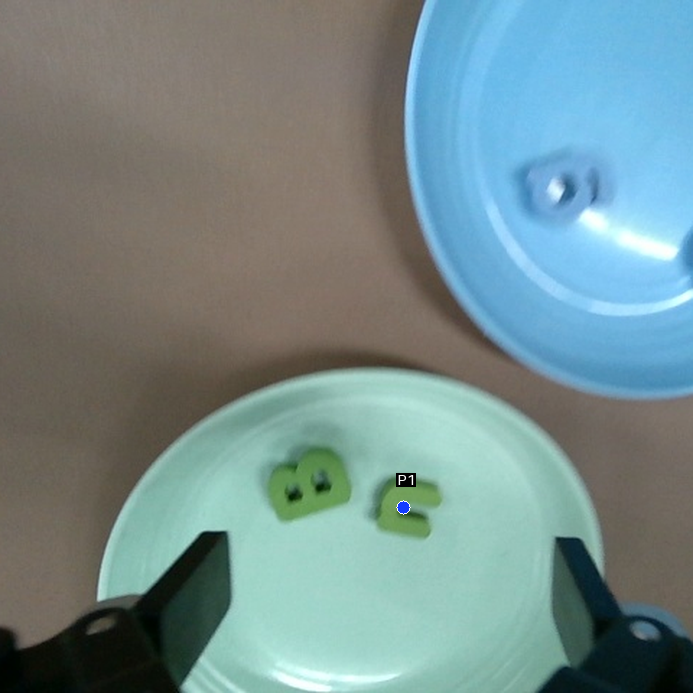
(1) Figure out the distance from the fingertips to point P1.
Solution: Roughly 6.5 cm.
